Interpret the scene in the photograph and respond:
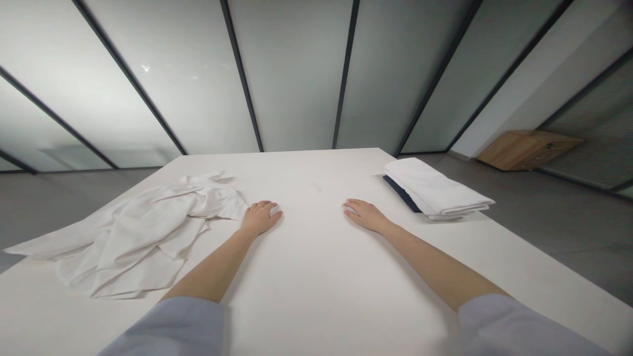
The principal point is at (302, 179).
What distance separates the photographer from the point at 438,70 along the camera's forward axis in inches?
60.11

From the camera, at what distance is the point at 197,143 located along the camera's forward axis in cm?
182.0

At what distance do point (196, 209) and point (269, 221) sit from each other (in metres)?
0.217

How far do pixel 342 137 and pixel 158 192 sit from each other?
6.518 feet

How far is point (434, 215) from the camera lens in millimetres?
435

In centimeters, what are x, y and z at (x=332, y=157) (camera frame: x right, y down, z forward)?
(16.1, -15.6, 83.3)

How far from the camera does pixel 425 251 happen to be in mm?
313

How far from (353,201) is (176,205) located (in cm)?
53.0

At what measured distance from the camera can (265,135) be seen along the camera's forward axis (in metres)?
1.945

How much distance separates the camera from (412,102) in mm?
1725

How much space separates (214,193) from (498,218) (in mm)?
4297

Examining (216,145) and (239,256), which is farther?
(216,145)

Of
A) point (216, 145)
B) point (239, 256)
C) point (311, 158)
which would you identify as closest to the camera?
point (239, 256)

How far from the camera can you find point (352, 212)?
453 mm

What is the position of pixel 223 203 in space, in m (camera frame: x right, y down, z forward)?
(-0.249, 0.100, 0.480)

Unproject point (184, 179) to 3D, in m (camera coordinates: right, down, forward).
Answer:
(-0.467, 0.001, 0.607)

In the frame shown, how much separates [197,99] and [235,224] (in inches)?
72.67

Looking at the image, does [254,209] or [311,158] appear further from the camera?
[311,158]

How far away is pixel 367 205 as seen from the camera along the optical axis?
458 mm

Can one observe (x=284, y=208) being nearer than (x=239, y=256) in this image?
No

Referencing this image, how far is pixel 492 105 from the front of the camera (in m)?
1.968

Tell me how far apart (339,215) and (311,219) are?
9.1 centimetres

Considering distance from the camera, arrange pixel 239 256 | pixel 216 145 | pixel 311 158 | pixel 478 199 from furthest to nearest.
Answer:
pixel 216 145 > pixel 311 158 > pixel 478 199 > pixel 239 256
